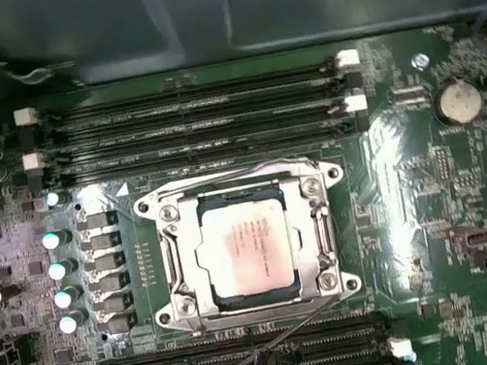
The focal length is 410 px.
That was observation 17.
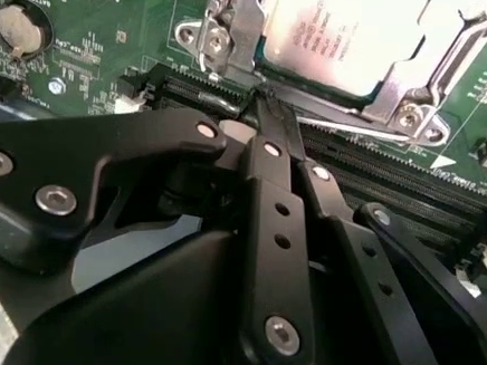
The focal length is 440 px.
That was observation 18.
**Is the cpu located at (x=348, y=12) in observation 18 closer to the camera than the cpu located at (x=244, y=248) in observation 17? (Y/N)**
Y

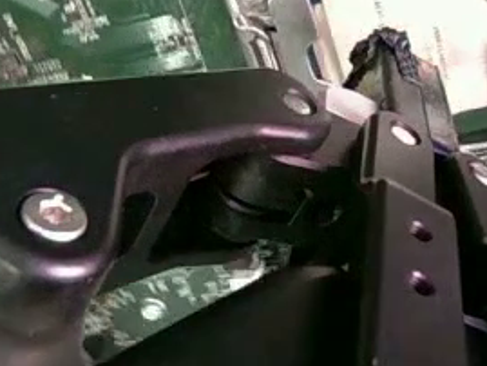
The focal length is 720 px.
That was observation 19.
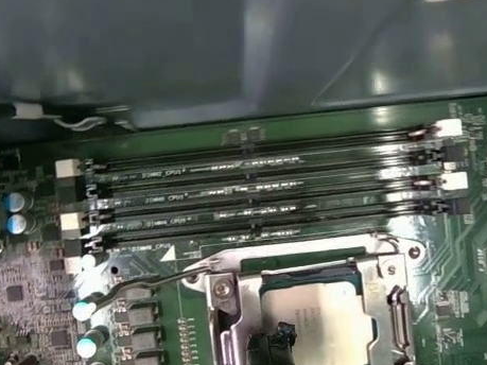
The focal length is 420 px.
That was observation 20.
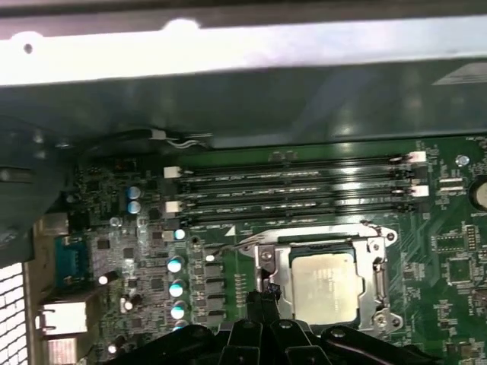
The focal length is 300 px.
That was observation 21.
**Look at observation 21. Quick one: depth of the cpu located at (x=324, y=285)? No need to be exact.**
about 0.19m

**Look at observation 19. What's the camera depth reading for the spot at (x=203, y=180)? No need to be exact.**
about 0.11m

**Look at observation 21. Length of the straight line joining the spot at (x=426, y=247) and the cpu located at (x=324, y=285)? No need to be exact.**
about 0.08m

